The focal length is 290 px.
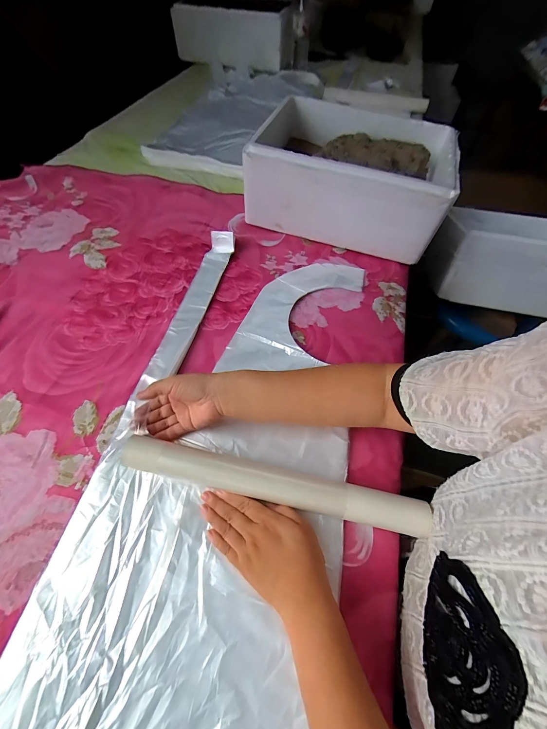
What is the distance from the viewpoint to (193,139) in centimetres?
72.4

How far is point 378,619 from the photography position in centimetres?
30.3

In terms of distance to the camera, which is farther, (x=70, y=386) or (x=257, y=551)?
(x=70, y=386)

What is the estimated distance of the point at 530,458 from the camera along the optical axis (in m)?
0.204

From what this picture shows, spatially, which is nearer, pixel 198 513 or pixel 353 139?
pixel 198 513

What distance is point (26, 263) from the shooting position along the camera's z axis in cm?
54.5

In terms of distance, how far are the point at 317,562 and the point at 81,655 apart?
0.794 ft

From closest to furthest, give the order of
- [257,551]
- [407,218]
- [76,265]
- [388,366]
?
[257,551] → [388,366] → [407,218] → [76,265]

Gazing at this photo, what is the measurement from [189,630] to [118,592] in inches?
3.31

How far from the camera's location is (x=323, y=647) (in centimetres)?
23.8

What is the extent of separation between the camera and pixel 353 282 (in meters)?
0.539

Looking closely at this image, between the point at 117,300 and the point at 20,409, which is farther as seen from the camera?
the point at 117,300

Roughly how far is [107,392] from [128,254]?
30.1cm

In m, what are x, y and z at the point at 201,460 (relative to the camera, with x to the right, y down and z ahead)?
(-0.087, 0.115, 0.343)

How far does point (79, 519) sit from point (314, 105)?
0.832 m

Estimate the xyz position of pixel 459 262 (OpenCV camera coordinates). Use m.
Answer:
(0.411, -0.226, 0.632)

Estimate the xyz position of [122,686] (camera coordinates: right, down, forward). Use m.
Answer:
(-0.140, 0.299, 0.265)

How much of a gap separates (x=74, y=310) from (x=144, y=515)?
0.366 m

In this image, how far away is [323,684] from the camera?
0.222 meters

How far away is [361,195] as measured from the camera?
48.1 cm

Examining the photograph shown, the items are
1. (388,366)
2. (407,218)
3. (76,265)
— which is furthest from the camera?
(76,265)

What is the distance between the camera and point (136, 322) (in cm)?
48.9

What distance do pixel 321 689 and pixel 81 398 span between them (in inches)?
16.67
